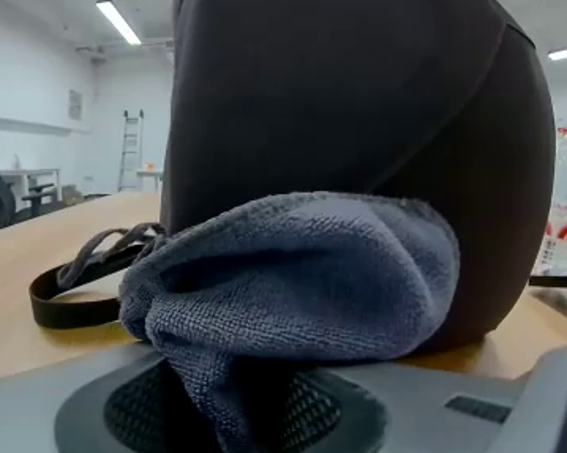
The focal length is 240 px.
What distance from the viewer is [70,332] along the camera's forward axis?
12.0 cm

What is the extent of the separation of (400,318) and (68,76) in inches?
206.06

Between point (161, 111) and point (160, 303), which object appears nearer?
point (160, 303)

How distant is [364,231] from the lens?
0.075m

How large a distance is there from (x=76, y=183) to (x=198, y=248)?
5.478 meters

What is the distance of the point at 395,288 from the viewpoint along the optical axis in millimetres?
76

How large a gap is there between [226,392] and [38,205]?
2064 millimetres

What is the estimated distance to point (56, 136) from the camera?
2776 millimetres

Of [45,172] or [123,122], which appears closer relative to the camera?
[45,172]

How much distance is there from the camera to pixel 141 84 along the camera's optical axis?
3.777 m

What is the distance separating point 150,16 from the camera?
2.716m

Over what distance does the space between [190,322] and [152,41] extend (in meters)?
4.817

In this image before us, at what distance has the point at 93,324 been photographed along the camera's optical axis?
13.2 cm

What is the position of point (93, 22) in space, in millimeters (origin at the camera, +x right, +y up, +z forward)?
(-2772, 3333, 2273)

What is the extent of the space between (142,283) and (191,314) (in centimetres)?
2.2

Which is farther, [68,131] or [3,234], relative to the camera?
[68,131]

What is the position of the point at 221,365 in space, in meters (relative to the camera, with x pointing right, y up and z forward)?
(-0.018, -0.045, 0.069)

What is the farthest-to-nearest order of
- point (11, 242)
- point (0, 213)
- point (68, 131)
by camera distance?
1. point (68, 131)
2. point (0, 213)
3. point (11, 242)

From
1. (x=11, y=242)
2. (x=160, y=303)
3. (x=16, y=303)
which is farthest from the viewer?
(x=11, y=242)

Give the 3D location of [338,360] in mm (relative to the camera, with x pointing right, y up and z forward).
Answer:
(20, -43, 75)

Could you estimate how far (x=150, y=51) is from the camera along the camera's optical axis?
361.4 cm

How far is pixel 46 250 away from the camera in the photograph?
216 millimetres

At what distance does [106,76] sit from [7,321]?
5.748 m
